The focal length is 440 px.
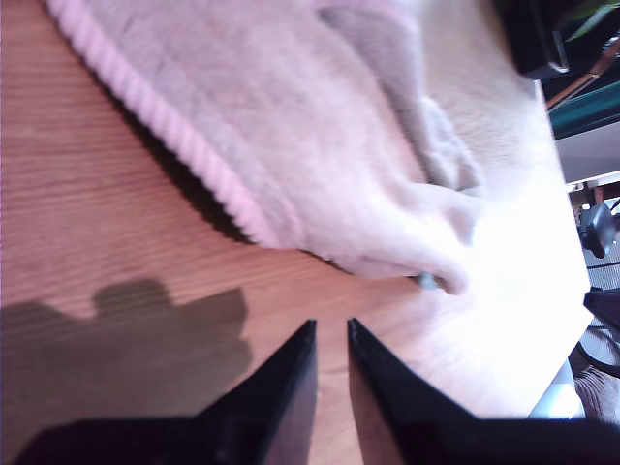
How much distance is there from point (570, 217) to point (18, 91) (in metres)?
0.732

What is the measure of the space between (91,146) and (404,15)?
0.179m

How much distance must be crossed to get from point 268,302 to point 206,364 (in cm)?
3.8

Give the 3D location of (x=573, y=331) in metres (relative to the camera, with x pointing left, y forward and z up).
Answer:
(-0.323, 0.556, -0.119)

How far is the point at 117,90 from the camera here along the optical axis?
143 mm

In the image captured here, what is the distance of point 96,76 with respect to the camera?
147mm

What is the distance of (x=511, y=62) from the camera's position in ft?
1.991

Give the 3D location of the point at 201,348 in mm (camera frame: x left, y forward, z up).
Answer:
(40, 155, -39)

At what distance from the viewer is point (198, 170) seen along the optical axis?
0.478ft

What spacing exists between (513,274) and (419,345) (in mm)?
210

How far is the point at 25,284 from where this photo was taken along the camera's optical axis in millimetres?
118

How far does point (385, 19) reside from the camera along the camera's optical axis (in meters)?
0.234

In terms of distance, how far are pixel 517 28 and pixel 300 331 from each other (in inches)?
25.01

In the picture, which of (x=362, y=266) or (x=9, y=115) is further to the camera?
(x=362, y=266)

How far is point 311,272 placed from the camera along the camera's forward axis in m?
0.207

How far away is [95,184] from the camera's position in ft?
0.455

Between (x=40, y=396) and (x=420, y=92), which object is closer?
(x=40, y=396)

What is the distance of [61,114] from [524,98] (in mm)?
630

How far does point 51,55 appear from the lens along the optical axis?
13.7 cm

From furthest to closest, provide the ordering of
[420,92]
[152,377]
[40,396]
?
[420,92]
[152,377]
[40,396]

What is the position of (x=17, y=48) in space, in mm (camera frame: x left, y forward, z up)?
(89, 129, 56)

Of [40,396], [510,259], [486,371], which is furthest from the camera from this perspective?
[510,259]

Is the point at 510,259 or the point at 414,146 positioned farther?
the point at 510,259
